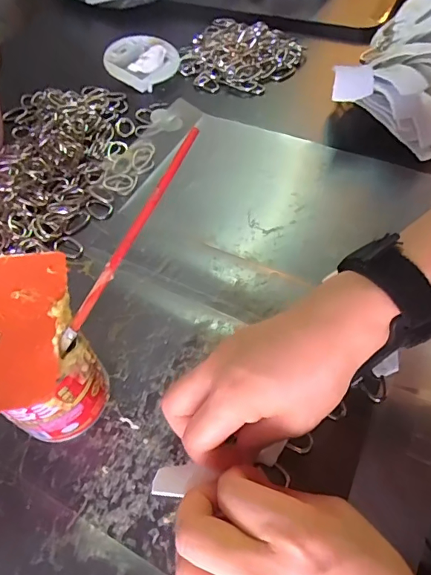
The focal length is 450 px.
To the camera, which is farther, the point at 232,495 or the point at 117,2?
the point at 117,2

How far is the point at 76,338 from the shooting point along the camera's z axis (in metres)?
0.259

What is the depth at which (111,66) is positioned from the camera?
515mm

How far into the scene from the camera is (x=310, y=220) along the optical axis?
39.3cm

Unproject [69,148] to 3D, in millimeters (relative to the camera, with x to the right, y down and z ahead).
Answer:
(-147, -139, 450)

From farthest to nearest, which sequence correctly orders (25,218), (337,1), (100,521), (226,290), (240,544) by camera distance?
(337,1)
(25,218)
(226,290)
(100,521)
(240,544)

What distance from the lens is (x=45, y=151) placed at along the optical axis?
437 mm

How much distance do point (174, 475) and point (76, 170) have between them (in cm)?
31.0

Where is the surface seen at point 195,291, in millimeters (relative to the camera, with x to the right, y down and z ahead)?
(-16, 3, 356)

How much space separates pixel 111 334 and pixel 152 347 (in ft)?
0.118

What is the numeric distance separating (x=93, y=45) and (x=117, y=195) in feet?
1.415

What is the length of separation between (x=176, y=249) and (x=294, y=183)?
131 mm

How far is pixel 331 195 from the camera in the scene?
41.2cm

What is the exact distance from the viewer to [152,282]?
36.4cm

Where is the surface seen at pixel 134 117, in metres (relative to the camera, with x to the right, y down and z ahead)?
(-0.090, -0.188, 0.495)

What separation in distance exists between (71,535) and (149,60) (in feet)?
1.584

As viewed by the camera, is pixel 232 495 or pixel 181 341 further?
pixel 181 341

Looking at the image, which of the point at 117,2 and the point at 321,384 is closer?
the point at 321,384

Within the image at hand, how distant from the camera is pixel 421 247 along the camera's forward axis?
0.756 ft

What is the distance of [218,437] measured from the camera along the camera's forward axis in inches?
9.51

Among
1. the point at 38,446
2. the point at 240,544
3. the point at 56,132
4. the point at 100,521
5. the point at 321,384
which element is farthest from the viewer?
the point at 56,132

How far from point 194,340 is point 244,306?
48mm

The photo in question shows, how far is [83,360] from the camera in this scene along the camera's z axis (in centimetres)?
26.3
